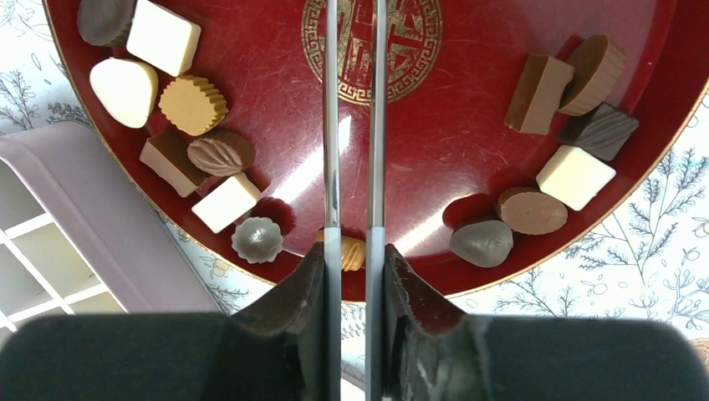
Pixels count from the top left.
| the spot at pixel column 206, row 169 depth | 20.1 cm |
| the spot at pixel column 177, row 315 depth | 3.5 cm |
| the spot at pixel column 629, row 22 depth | 16.6 cm |
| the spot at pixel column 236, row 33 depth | 18.4 cm |
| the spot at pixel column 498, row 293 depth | 24.2 cm |
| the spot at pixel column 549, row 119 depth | 17.2 cm |
